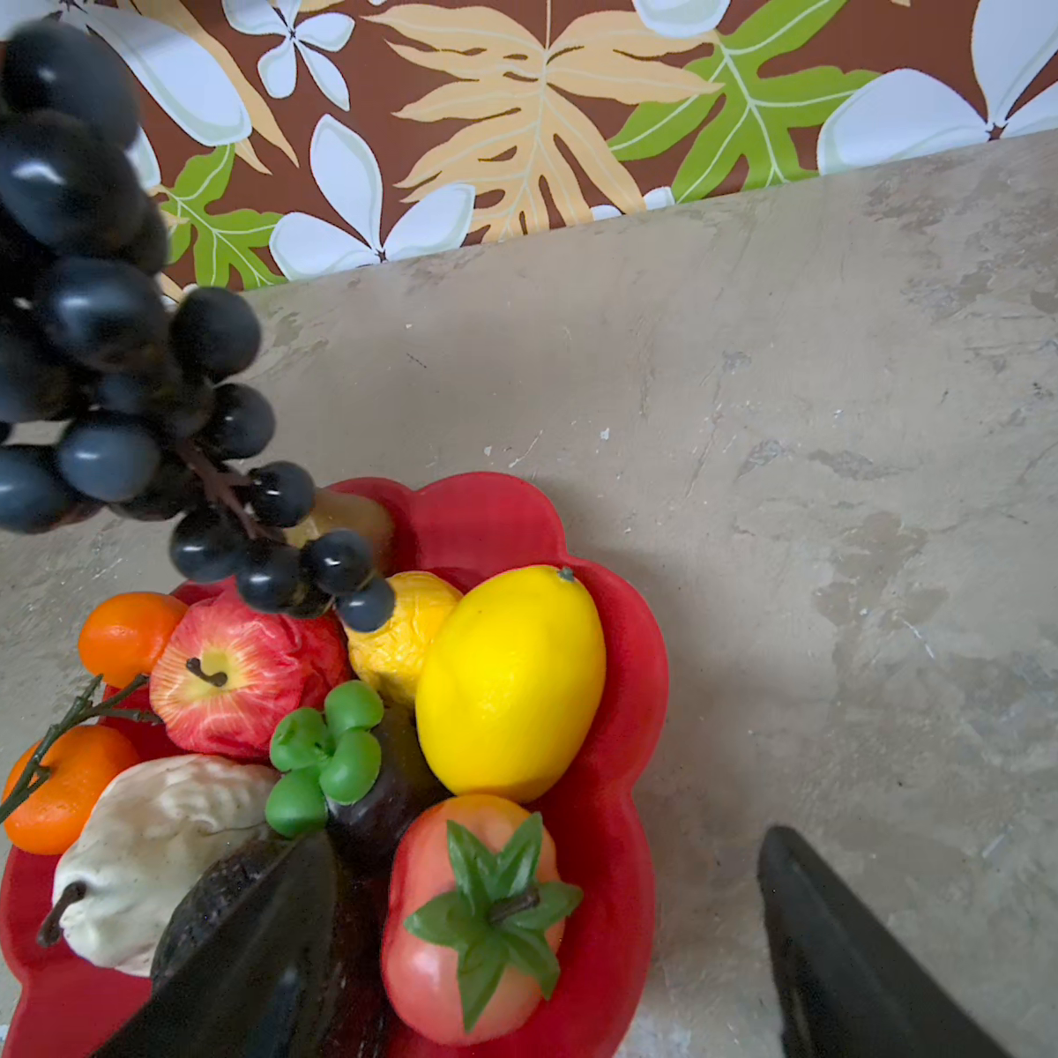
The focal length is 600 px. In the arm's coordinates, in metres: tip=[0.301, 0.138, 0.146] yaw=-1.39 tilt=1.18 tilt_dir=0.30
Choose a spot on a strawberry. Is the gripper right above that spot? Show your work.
Strawberry: pixel (474, 924)
Going straight down, the gripper lands at: (626, 942)
Error right in the picture ≈ -0.038 m
Error up in the picture ≈ 0.005 m
Picture right, in the arm's axes = (cos(yaw), sin(yaw)) = (cos(-1.39), sin(-1.39)) = (0.180, -0.984)
Picture up, in the arm's axes = (-sin(yaw), cos(yaw)) = (0.984, 0.180)
Move = error right × picture right + error up × picture up = -0.038 × (0.180, -0.984) + 0.005 × (0.984, 0.180) = (-0.002, 0.038) m
New position = tip + move = (0.301, 0.138) + (-0.002, 0.038) = (0.299, 0.176) m
Distance to move = √((-0.002)² + 0.038²) = 0.038 m
Lined up (within 0.02 m)? 0.038 ≥ 0.02, so no
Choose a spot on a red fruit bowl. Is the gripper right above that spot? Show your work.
Red fruit bowl: pixel (620, 825)
Going straight down, the gripper lands at: (626, 942)
Error right in the picture ≈ 0.001 m
Error up in the picture ≈ 0.028 m
Picture right, in the arm's axes = (cos(yaw), sin(yaw)) = (cos(-1.39), sin(-1.39)) = (0.180, -0.984)
Picture up, in the arm's axes = (-sin(yaw), cos(yaw)) = (0.984, 0.180)
Move = error right × picture right + error up × picture up = 0.001 × (0.180, -0.984) + 0.028 × (0.984, 0.180) = (0.028, 0.004) m
New position = tip + move = (0.301, 0.138) + (0.028, 0.004) = (0.329, 0.142) m
Distance to move = √(0.028² + 0.004²) = 0.028 m
Lined up (within 0.02 m)? 0.028 ≥ 0.02, so no
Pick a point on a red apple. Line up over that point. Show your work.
Red apple: pixel (236, 677)
Going straight down, the gripper lands at: (626, 942)
Error right in the picture ≈ -0.137 m
Error up in the picture ≈ 0.084 m
Picture right, in the arm's axes = (cos(yaw), sin(yaw)) = (cos(-1.39), sin(-1.39)) = (0.180, -0.984)
Picture up, in the arm's axes = (-sin(yaw), cos(yaw)) = (0.984, 0.180)
Move = error right × picture right + error up × picture up = -0.137 × (0.180, -0.984) + 0.084 × (0.984, 0.180) = (0.058, 0.150) m
New position = tip + move = (0.301, 0.138) + (0.058, 0.150) = (0.359, 0.288) m
Distance to move = √(0.058² + 0.150²) = 0.161 m
Lined up before the move (within 0.02 m)? 0.161 ≥ 0.02, so no
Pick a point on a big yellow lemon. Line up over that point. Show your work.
Big yellow lemon: pixel (512, 677)
Going straight down, the gripper lands at: (626, 942)
Error right in the picture ≈ -0.026 m
Error up in the picture ≈ 0.067 m
Picture right, in the arm's axes = (cos(yaw), sin(yaw)) = (cos(-1.39), sin(-1.39)) = (0.180, -0.984)
Picture up, in the arm's axes = (-sin(yaw), cos(yaw)) = (0.984, 0.180)
Move = error right × picture right + error up × picture up = -0.026 × (0.180, -0.984) + 0.067 × (0.984, 0.180) = (0.061, 0.038) m
New position = tip + move = (0.301, 0.138) + (0.061, 0.038) = (0.362, 0.176) m
Distance to move = √(0.061² + 0.038²) = 0.072 m
Lined up before the move (within 0.02 m)? 0.072 ≥ 0.02, so no
